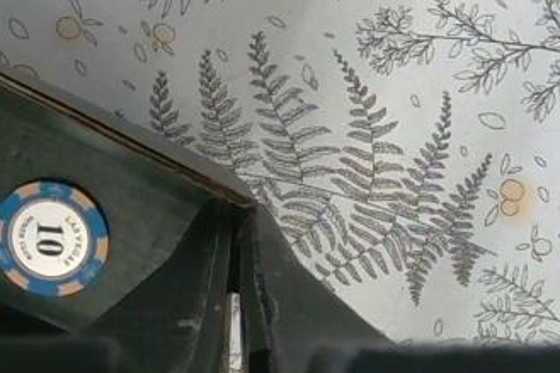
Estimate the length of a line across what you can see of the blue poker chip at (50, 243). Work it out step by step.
Real span ≈ 3.9 cm
Edges: (50, 181), (50, 297)
Span in the image = 297 − 181 = 116 px
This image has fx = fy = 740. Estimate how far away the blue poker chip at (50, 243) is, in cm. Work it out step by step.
Distance = focal length × real span / span in the image = 740 × 3.9 / 116 = 24.9 cm
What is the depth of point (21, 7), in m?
0.260
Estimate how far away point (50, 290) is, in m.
0.245
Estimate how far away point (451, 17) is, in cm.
26.7
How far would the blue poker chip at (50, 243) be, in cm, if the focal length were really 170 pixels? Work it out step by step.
Distance = focal length × real span / span in the image = 170 × 3.9 / 116 = 5.7 cm
